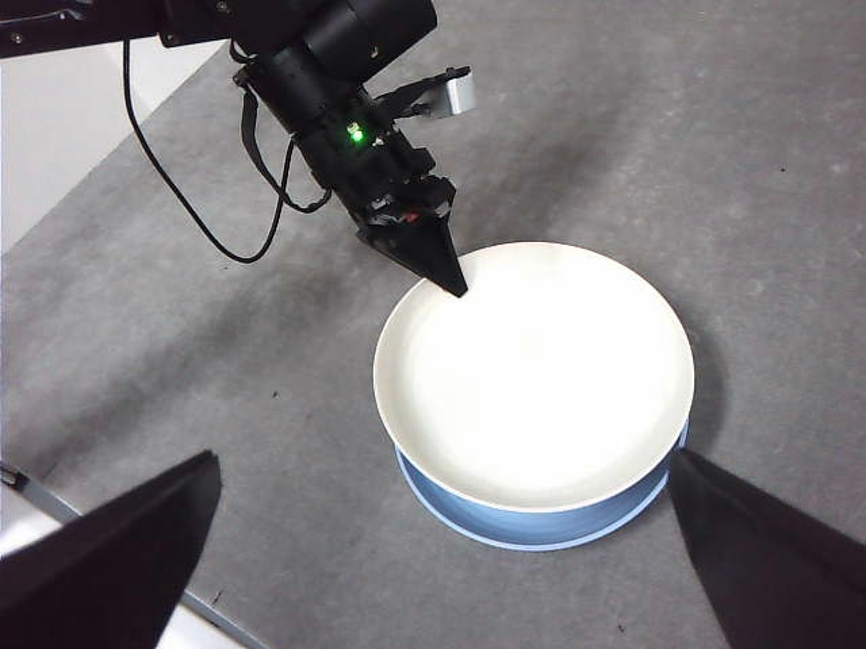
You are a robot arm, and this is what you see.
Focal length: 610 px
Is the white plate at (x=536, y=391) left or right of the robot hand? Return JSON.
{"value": "right"}

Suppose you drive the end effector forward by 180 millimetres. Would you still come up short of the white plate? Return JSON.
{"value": true}

